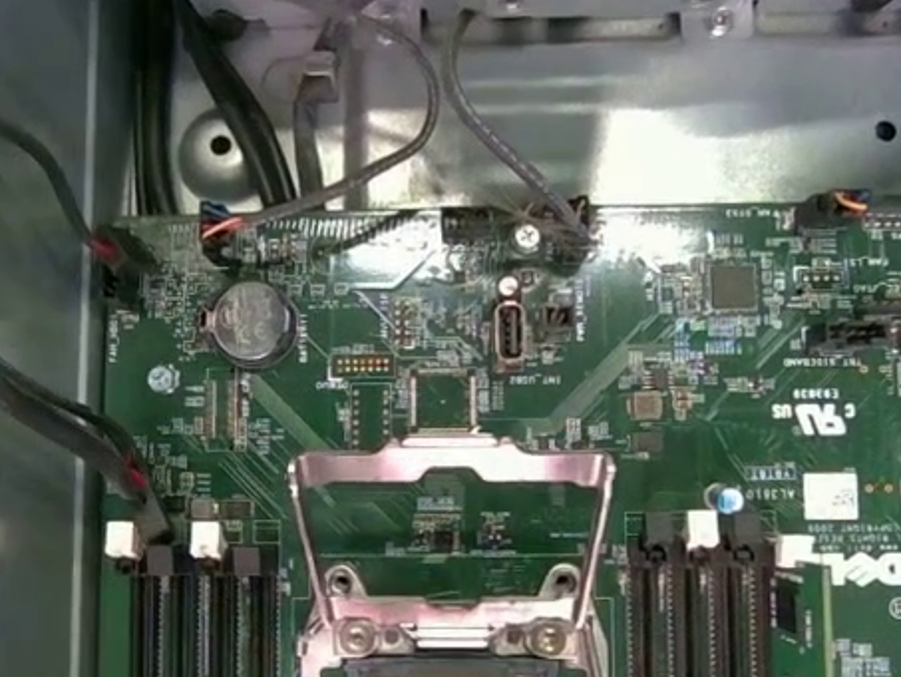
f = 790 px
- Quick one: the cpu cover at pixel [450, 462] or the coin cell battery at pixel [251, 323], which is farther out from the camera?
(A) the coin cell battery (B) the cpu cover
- (A) the coin cell battery
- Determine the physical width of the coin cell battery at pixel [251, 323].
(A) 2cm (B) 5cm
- (A) 2cm
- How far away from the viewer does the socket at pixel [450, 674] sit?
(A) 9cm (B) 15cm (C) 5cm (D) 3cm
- (B) 15cm
